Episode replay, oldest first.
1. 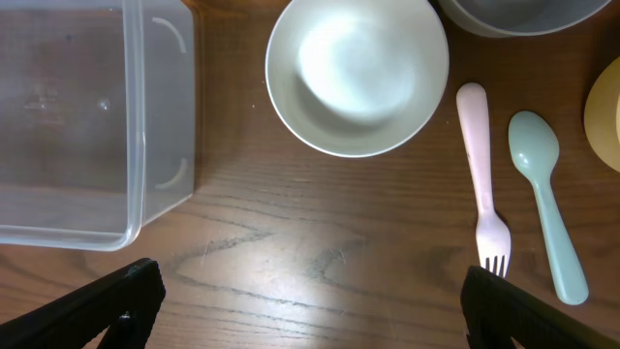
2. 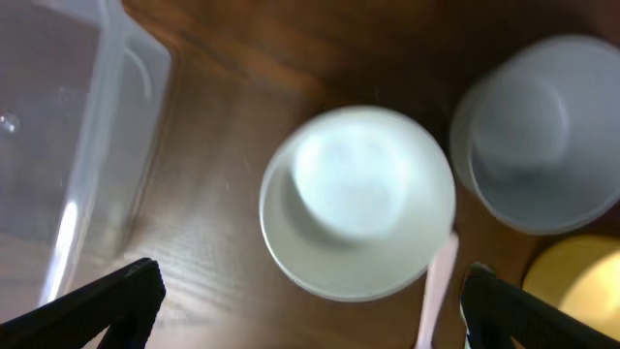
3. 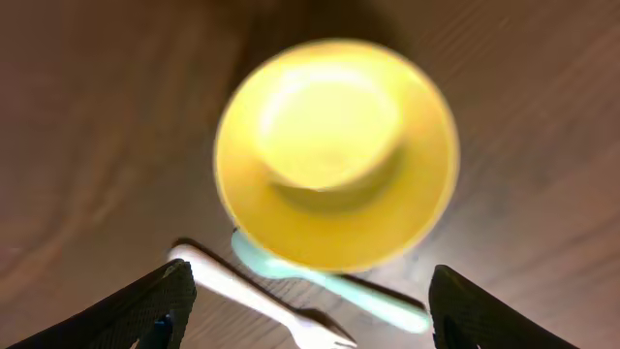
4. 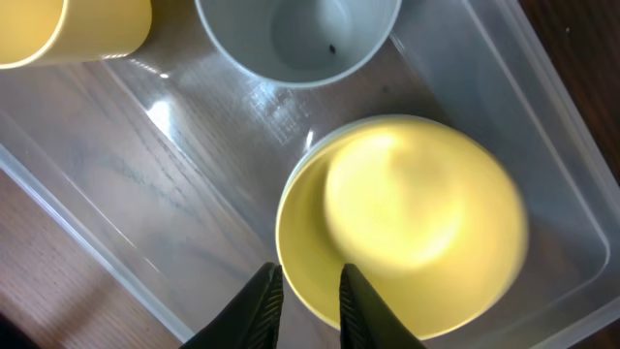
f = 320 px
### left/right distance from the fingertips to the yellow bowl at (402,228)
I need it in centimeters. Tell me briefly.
6.4 centimetres to the right or so.

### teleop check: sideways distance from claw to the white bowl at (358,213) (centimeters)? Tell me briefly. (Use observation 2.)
Roughly 3.8 centimetres to the right.

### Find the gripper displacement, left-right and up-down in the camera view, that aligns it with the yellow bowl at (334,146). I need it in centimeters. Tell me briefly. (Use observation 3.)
Shift 1.6 centimetres to the right and 0.6 centimetres up.

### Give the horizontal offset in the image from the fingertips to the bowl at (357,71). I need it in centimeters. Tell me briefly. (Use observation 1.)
Close to 3.9 centimetres to the right.

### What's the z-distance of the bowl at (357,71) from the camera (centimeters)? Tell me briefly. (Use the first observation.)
Somewhere near 24.8 centimetres.

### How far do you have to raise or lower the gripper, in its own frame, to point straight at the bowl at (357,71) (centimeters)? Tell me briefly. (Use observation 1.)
Offset is 4.1 centimetres up.

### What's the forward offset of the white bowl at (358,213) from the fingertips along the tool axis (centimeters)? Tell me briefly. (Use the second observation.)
Looks like 13.1 centimetres.

